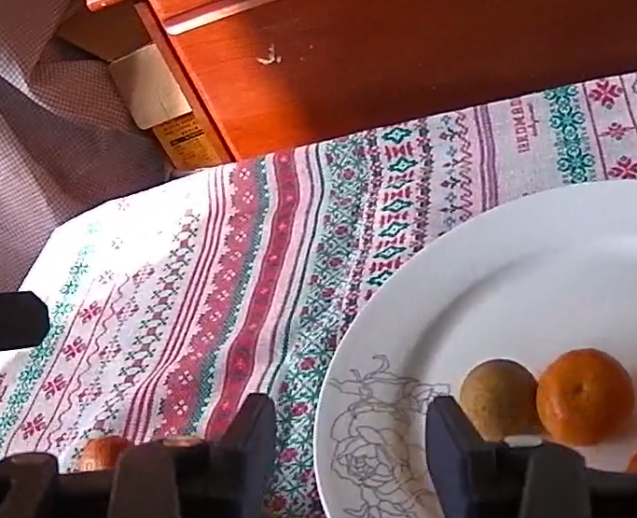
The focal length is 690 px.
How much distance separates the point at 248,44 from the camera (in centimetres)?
40.0

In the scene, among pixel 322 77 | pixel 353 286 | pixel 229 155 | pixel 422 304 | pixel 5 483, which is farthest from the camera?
pixel 229 155

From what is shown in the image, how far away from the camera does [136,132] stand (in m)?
0.645

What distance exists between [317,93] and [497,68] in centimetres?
10.9

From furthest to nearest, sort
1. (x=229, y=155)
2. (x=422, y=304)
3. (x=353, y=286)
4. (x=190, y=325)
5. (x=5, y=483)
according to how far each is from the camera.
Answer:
(x=229, y=155), (x=190, y=325), (x=353, y=286), (x=422, y=304), (x=5, y=483)

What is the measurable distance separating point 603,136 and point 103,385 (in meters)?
0.291

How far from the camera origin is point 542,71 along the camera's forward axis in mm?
365

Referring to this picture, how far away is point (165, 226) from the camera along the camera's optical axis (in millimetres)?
434

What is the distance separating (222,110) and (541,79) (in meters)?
0.200

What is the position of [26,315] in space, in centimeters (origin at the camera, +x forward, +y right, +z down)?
(20.1, -9.0, 1.7)

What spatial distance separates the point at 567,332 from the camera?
25.8 cm

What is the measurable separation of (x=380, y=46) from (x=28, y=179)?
0.366 meters

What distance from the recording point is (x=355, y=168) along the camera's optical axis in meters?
0.393

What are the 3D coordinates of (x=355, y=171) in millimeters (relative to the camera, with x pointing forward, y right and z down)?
(393, 21, -50)

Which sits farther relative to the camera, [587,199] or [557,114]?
[557,114]

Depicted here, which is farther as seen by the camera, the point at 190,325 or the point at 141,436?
the point at 190,325

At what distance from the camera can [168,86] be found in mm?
586

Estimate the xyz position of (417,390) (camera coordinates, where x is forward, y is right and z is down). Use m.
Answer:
(0.267, 0.038, 0.052)

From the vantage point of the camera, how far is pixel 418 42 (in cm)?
37.3

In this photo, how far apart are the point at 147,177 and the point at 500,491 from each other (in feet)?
2.056

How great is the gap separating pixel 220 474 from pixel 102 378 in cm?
28.6

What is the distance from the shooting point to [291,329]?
32.5 cm

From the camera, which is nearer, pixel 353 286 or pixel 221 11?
pixel 353 286
